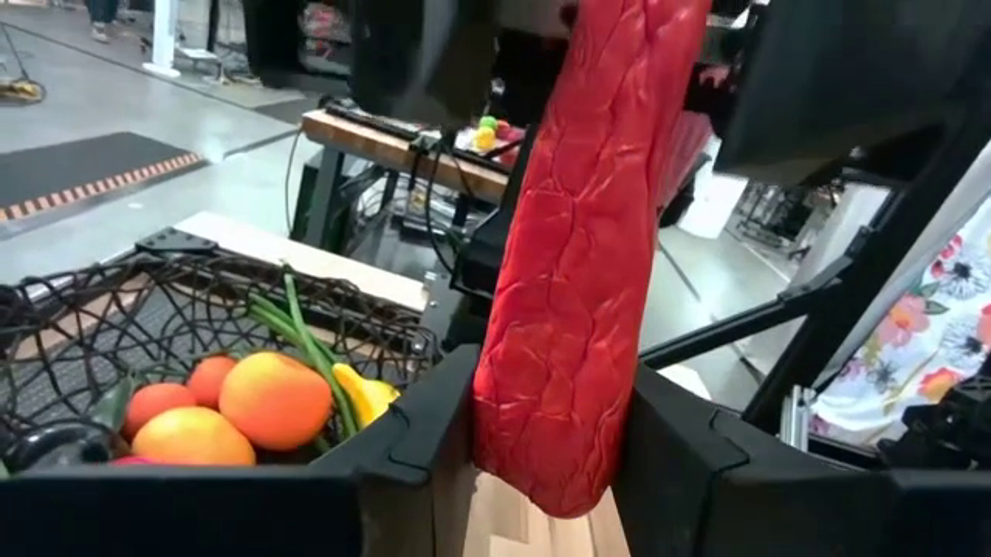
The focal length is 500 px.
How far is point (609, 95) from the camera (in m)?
0.08
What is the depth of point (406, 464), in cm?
5.9
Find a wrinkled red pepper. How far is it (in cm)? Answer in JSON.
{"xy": [581, 249], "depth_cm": 8.0}
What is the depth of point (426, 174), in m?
1.52
